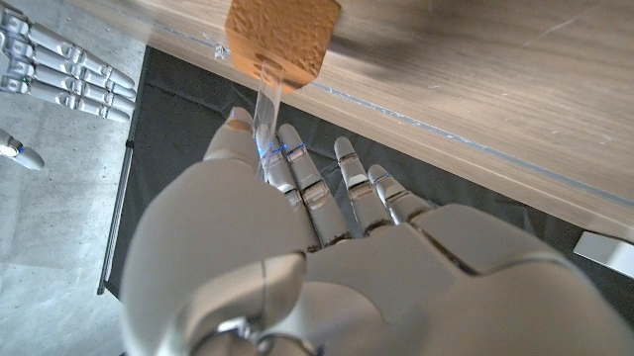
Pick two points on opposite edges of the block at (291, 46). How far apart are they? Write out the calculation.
Real size ≈ 5.6 cm
Edges: (230, 46), (327, 46)
Apparent size = 327 - 230 = 97 px
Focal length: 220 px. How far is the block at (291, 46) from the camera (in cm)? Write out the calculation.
Distance = focal length · real size / apparent size = 220 · 5.6 / 97 = 12.7 cm
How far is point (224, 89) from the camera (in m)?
0.664
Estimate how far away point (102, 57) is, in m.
0.699
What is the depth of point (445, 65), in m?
0.133
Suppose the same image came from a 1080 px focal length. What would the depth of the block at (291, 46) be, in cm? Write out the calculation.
Distance = focal length · real size / apparent size = 1080 · 5.6 / 97 = 62.4 cm
